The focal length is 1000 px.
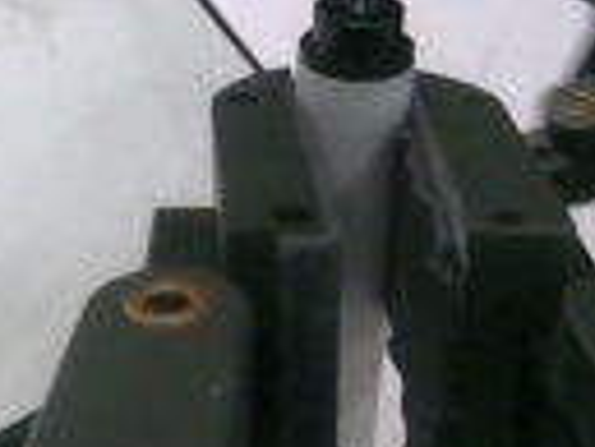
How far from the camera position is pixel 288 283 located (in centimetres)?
8.3

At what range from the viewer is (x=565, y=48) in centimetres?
42.0

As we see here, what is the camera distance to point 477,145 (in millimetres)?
98

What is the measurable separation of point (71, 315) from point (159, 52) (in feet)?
0.255

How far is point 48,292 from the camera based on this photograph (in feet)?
0.688

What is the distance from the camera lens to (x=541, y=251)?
8.4cm

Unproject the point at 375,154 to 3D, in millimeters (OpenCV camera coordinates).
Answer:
(8, -7, 106)

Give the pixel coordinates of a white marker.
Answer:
(352, 195)

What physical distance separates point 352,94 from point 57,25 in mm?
149

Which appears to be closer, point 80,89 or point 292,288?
point 292,288

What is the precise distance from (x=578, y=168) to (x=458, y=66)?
0.254m

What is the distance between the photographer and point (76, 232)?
220 millimetres

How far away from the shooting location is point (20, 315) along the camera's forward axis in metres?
0.203

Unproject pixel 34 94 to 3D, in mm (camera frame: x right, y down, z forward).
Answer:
(-59, -29, 223)

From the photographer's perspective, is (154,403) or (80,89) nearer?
(154,403)

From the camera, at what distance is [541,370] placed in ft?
0.279

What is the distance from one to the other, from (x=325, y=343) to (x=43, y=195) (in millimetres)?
143
